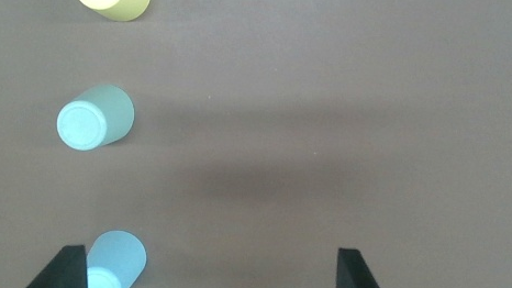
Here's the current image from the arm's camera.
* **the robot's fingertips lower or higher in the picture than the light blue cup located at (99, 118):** lower
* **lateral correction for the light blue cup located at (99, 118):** left
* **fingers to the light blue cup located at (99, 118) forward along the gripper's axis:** 30 centimeters
